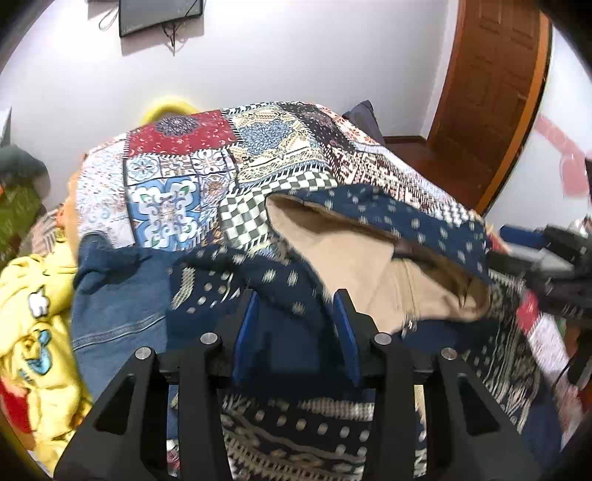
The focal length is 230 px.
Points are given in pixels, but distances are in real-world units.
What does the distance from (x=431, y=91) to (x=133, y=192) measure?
2.20 metres

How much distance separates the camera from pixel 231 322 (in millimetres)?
88

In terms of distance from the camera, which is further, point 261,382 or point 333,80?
point 333,80

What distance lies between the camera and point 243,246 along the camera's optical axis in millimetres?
293

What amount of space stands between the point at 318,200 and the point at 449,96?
6.556 ft

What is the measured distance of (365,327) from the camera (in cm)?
8.5

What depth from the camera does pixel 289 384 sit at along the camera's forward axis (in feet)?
0.51

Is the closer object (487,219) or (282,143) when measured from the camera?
(282,143)

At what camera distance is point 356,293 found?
0.19 metres

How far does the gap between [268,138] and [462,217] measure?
421 millimetres

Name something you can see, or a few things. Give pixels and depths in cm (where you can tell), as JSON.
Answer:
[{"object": "wooden door", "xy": [491, 92]}, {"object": "large navy garment", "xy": [281, 281]}, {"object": "yellow printed garment", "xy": [33, 306]}, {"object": "patchwork cover", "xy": [207, 162], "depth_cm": 37.9}]

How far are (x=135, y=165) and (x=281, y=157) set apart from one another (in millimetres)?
259

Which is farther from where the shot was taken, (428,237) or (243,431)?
(428,237)

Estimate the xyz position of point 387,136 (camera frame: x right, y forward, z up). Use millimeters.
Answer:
(763, 1643, 854)

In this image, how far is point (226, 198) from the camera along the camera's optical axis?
0.33 metres

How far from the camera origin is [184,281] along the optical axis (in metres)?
0.23

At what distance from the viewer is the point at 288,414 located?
5.73 inches

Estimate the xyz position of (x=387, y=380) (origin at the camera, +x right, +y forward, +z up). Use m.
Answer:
(0.028, 0.055, -0.043)
